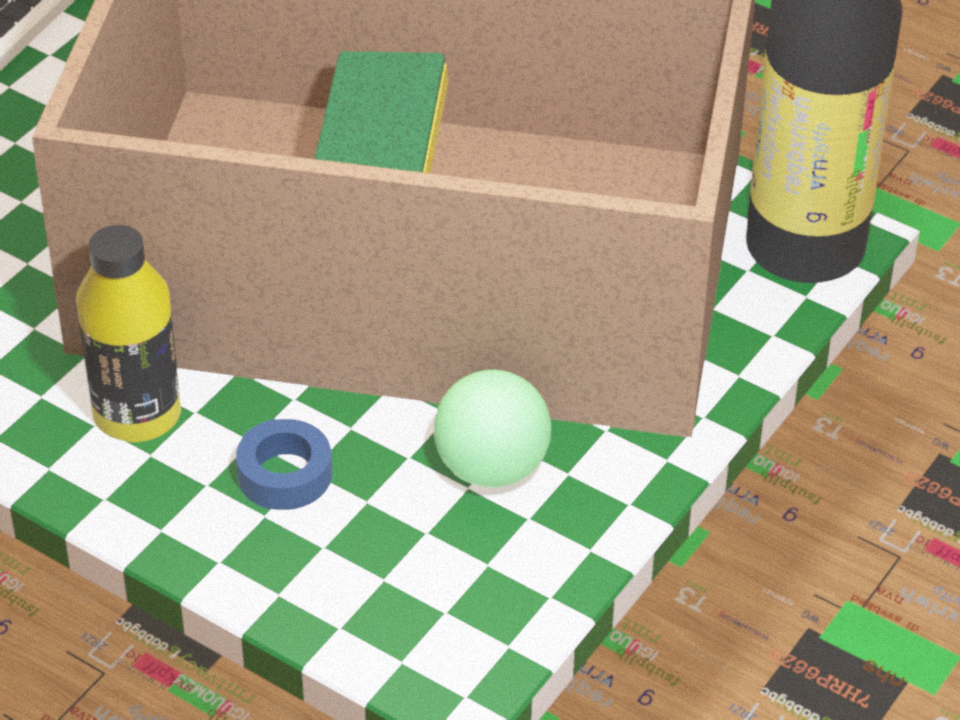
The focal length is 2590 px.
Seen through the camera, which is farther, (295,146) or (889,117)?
(889,117)

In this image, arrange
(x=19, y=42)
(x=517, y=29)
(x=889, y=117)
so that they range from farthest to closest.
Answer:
(x=889, y=117) > (x=19, y=42) > (x=517, y=29)

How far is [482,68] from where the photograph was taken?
1.67m

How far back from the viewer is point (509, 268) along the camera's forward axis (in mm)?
1444

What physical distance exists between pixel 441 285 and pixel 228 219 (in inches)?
4.93

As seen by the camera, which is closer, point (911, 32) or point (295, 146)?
point (295, 146)

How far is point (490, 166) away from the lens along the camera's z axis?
5.503 ft

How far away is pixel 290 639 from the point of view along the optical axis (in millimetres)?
1406

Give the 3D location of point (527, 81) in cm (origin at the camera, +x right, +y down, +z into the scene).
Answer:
(3.1, -18.0, 167.0)

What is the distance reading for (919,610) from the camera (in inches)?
92.37

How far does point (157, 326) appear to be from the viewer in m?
1.46

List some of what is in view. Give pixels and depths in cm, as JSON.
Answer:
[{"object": "sponge", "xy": [384, 110], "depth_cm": 158.0}, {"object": "ball", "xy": [492, 428], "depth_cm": 143.8}]

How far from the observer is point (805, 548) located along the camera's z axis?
7.864 feet

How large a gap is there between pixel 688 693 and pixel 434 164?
76.2 cm

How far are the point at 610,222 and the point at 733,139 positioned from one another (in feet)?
0.56

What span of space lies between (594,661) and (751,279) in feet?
2.51

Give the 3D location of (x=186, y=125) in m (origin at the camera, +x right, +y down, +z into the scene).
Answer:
(-0.193, -0.154, 1.704)

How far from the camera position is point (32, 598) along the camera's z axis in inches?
92.43
